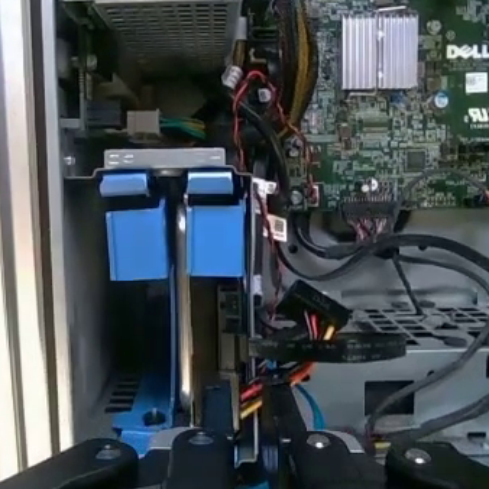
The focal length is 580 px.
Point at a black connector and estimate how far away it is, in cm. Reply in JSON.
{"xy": [304, 298], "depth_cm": 20.8}
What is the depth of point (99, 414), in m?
0.260
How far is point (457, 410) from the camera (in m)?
0.276
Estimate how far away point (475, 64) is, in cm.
33.9
